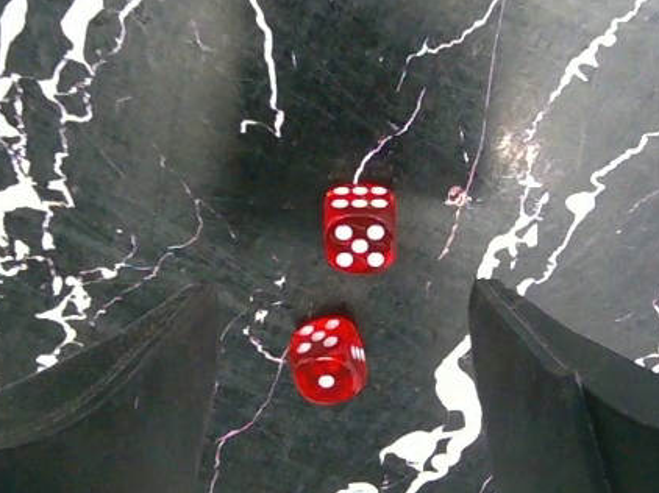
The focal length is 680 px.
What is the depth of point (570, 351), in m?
0.10
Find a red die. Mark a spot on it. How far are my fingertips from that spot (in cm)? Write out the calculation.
Where the fingertips would meet: pixel (345, 290), depth: about 14.9 cm
Red die: pixel (359, 203), depth: about 16.5 cm
Ahead = object depth - fingertip depth = 16.5 - 14.9 = 1.6 cm
Right of the fingertips: about 0.3 cm
Down from the fingertips: about -1.9 cm
Total distance = sqrt(ahead^2 + right^2 + down^2) = sqrt(1.6^2 + 0.3^2 + (-1.9)^2) = 2.5 cm
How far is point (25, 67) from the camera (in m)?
0.16
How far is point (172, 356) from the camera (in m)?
0.11
